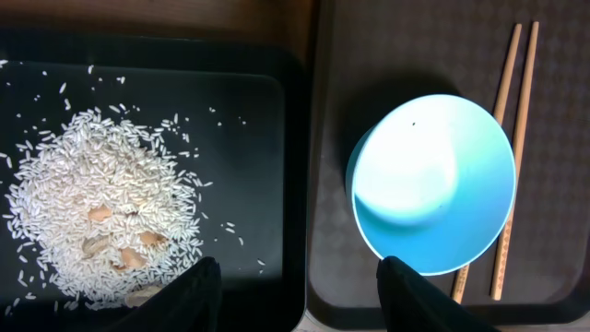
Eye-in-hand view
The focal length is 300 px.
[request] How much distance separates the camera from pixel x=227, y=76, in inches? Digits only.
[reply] 8.1
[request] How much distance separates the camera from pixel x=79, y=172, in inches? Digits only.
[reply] 7.5
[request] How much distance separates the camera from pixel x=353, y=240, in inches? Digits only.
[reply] 9.4
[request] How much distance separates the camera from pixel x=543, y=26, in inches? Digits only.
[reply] 9.9
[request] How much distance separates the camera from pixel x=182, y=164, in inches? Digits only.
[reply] 8.1
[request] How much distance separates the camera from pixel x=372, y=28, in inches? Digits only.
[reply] 8.8
